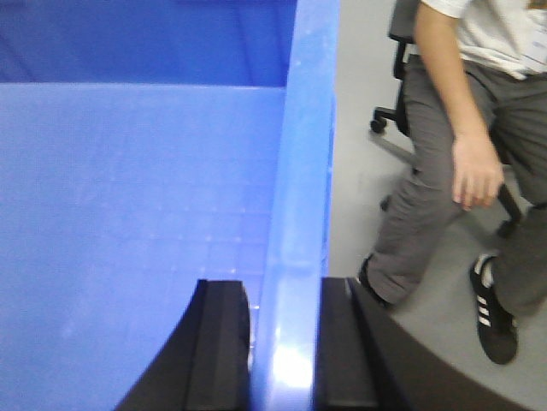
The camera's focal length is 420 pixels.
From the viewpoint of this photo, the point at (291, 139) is 12.2 cm away.
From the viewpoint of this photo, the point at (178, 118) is 33.0 cm away.
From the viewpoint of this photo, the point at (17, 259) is 29.4 cm away.
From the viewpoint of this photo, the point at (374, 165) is 149.4 cm away.
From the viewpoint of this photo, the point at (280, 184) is 11.9 cm away.
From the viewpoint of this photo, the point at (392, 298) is 109.2 cm away.
